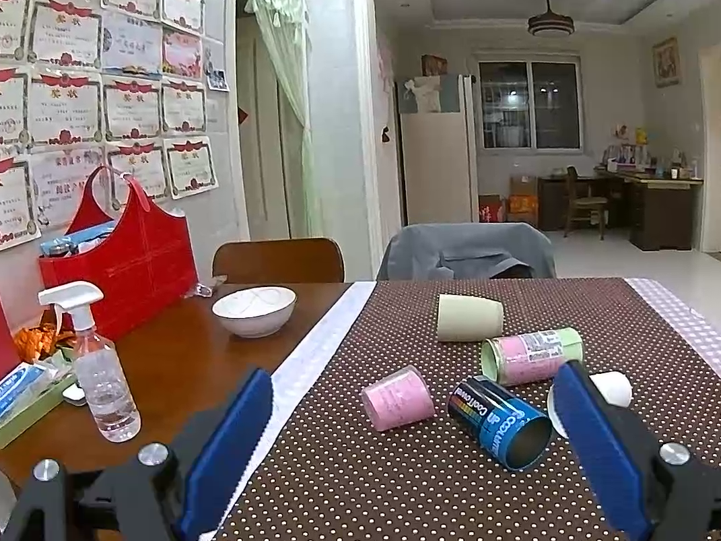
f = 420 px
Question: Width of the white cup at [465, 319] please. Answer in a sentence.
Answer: To grasp the white cup at [465, 319], the gripper must open about 7 centimetres.

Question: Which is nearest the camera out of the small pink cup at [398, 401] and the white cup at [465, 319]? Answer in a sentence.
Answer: Of the small pink cup at [398, 401] and the white cup at [465, 319], the camera is closer to the small pink cup.

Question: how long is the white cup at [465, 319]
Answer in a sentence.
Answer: In the real world, the longest dimension of the white cup at [465, 319] is about 11 centimetres.

